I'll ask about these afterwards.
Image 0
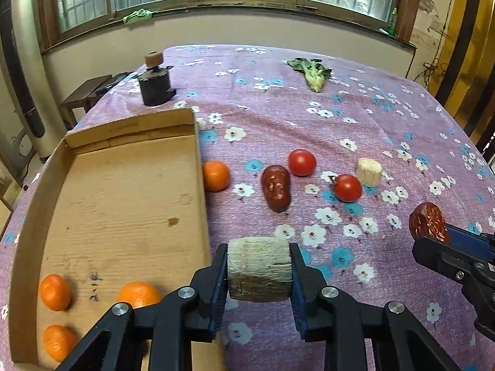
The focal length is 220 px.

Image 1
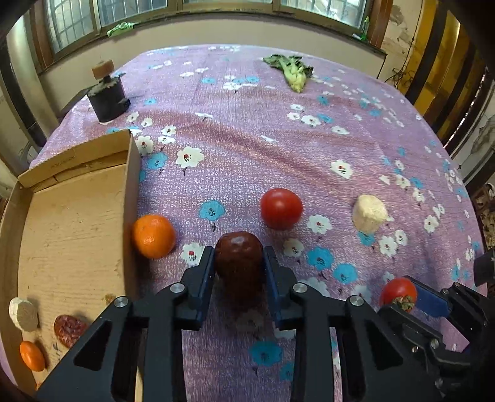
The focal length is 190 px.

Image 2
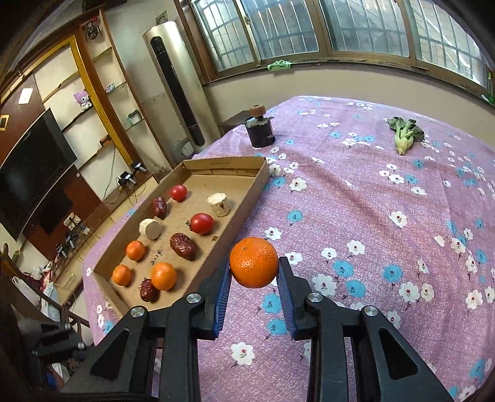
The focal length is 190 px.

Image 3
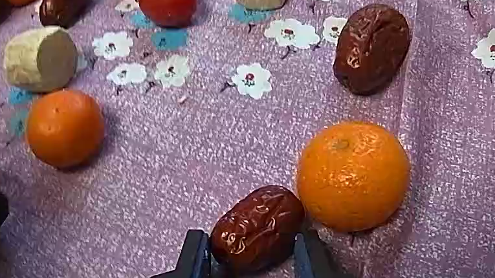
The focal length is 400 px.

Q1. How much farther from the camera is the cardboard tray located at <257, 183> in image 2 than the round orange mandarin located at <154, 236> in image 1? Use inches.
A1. 6.1

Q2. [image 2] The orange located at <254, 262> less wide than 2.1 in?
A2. Yep.

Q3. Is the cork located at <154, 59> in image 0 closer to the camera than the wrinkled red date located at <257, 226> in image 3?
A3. Nope.

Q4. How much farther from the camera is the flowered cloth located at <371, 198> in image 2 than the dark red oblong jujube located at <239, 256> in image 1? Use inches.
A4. 4.9

